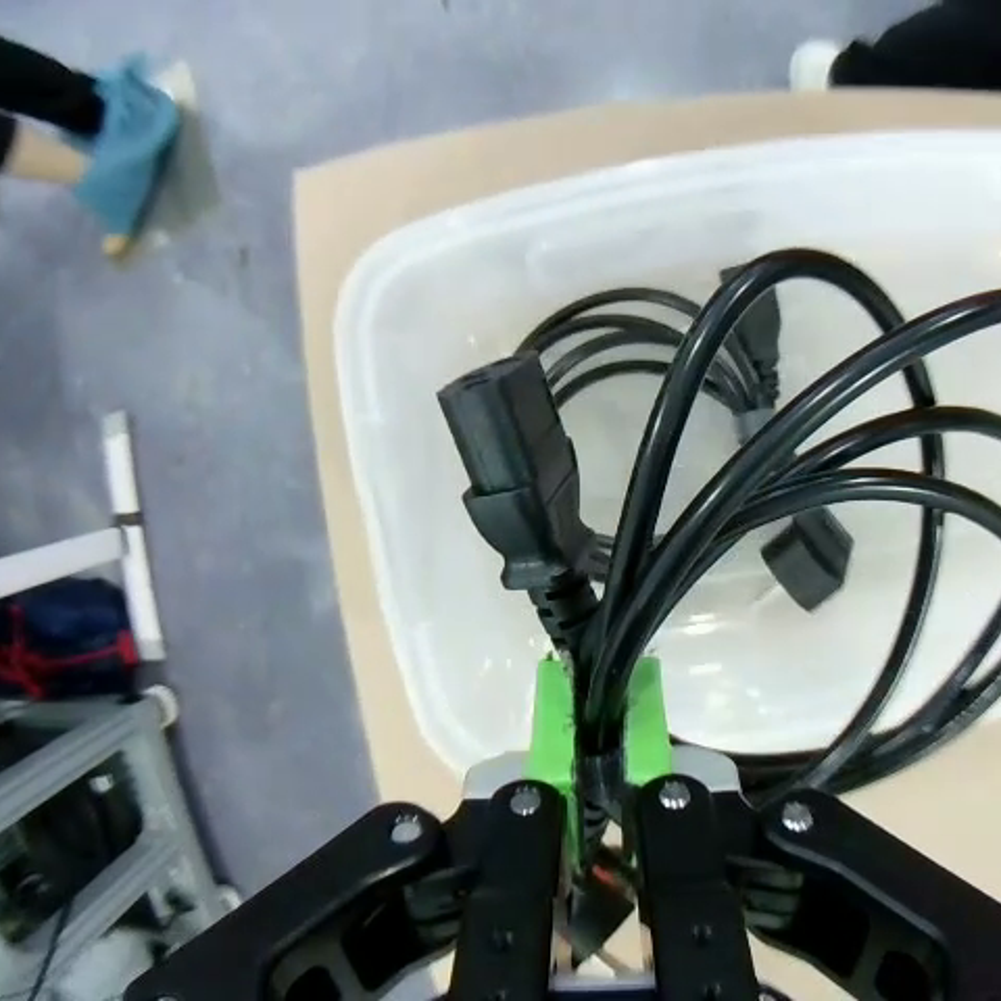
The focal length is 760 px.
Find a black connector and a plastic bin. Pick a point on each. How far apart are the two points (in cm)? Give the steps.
Black connector: at (806, 557), depth ≈ 31.7 cm
Plastic bin: at (945, 213), depth ≈ 29.4 cm
Offset across the image ≈ 16.6 cm
Depth offset = 31.7 − 29.4 = 2.3 cm
Distance = √(offset across the image² + depth offset²) = √(16.6² + 2.3²) = 16.8 cm
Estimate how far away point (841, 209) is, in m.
0.285
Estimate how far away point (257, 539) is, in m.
1.320
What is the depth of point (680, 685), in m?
0.377
